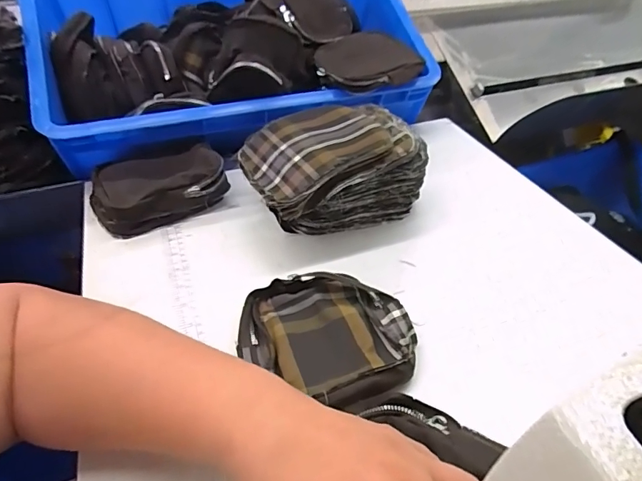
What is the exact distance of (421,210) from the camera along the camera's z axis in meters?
0.516

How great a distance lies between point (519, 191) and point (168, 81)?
1.617ft

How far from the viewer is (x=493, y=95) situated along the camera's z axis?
3.015 ft

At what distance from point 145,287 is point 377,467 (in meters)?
0.291

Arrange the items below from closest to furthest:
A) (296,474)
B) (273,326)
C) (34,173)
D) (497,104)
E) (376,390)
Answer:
(296,474) < (376,390) < (273,326) < (34,173) < (497,104)

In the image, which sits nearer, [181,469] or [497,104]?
[181,469]

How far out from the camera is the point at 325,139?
0.461 meters

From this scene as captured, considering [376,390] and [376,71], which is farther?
[376,71]

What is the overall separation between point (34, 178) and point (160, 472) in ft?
1.428

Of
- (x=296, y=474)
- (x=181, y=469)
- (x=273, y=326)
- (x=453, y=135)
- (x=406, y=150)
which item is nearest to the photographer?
(x=296, y=474)

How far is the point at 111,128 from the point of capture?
539 millimetres

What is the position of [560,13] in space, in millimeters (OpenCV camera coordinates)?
(616, -583, 1147)

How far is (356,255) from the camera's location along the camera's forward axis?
18.33 inches

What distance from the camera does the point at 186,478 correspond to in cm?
29.4

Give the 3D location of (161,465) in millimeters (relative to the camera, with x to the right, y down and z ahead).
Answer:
(-107, 152, 303)

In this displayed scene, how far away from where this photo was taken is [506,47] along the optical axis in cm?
96.1

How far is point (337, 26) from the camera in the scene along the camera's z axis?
2.182 feet

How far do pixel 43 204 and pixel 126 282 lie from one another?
0.241m

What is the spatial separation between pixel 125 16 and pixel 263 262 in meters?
0.606

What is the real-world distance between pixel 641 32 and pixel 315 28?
91.8cm

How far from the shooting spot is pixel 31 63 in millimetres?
564

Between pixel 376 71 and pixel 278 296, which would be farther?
pixel 376 71

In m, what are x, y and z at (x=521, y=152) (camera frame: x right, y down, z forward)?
(0.420, -0.183, 0.926)
